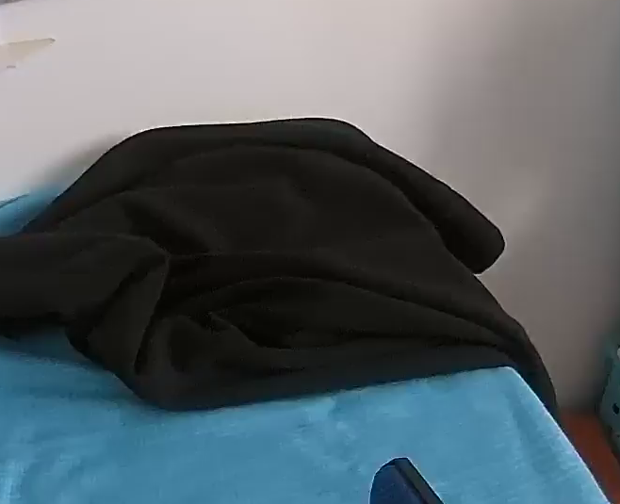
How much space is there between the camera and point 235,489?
0.635 feet

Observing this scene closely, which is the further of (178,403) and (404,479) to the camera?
(178,403)

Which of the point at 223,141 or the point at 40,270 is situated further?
the point at 223,141

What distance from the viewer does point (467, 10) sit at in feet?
1.41

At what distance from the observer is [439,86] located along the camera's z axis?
44.4cm

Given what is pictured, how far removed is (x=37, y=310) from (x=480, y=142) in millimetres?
370

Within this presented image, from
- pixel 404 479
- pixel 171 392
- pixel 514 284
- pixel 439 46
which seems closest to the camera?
pixel 404 479

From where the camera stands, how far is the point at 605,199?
0.54m

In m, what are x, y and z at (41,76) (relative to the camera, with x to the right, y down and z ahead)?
(-0.171, -0.121, 0.347)

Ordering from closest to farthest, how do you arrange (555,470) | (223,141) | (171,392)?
(555,470), (171,392), (223,141)

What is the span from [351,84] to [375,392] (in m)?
0.26

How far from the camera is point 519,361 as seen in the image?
0.25 meters

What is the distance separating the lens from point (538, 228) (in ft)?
1.73

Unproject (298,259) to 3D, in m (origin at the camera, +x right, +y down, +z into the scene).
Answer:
(-0.005, 0.003, 0.249)

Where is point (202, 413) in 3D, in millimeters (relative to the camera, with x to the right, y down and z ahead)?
(-42, 65, 227)

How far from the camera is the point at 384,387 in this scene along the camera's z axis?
9.39 inches

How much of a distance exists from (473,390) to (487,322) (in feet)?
0.10

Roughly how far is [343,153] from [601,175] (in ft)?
1.09

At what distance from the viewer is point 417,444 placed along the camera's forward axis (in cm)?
21.0

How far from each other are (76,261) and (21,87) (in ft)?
0.55

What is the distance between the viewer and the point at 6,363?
0.26m

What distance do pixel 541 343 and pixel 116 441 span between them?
49.6cm

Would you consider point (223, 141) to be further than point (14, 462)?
Yes
